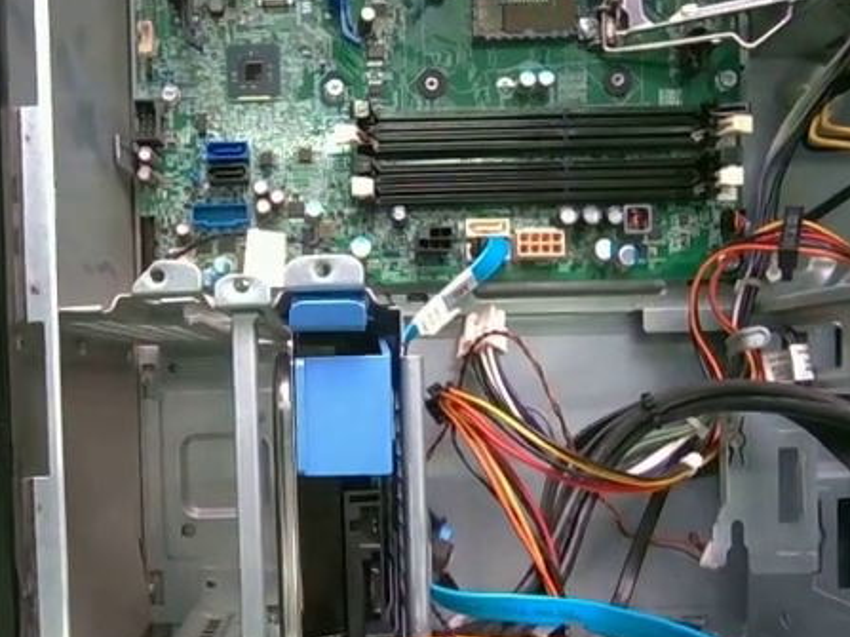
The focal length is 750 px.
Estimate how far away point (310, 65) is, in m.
0.31
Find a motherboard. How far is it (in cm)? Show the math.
Pixel: (392, 99)
Edge pixels: (135, 110), (733, 110)
Size in the image = 733 − 135 = 598 px
Actual size ≈ 23.7 cm
Depth = focal length × actual size ÷ size in the image = 750 × 23.7 ÷ 598 = 29.7 cm
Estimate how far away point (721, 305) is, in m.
0.30
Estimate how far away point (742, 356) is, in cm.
29.0
